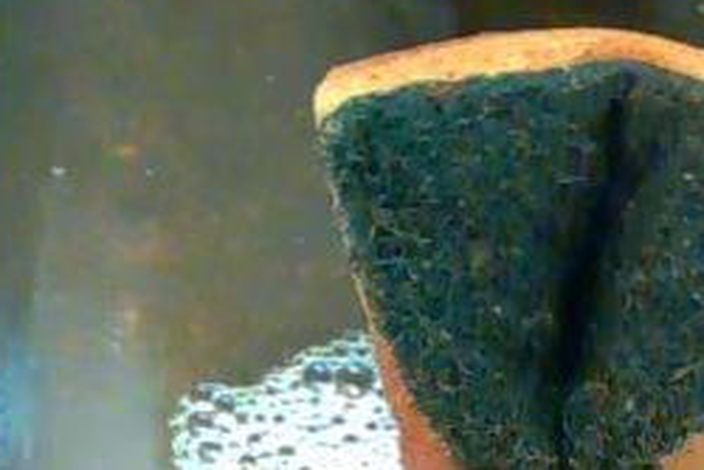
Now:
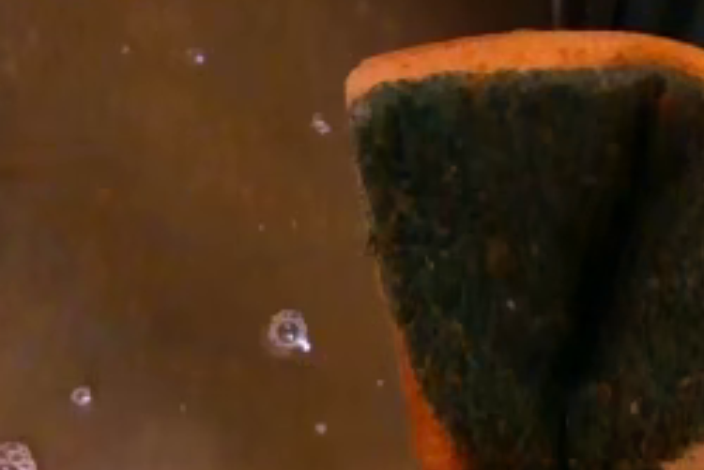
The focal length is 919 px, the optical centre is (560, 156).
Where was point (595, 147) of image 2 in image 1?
moved
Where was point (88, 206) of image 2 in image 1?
hidden
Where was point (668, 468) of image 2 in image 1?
on the gripper
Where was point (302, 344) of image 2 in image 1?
hidden
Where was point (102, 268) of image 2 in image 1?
hidden
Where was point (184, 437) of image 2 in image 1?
hidden
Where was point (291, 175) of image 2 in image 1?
hidden
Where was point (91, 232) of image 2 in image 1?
hidden
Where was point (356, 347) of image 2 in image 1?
out of view
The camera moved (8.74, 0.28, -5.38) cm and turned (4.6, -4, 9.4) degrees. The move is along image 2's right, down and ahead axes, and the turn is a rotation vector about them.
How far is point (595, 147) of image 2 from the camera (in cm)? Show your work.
In image 1: it moved, so can't triangulate
Depth ≈ 8.2 cm
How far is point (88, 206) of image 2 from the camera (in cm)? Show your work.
In image 1: hidden, so can't triangulate
Depth ≈ 19.8 cm
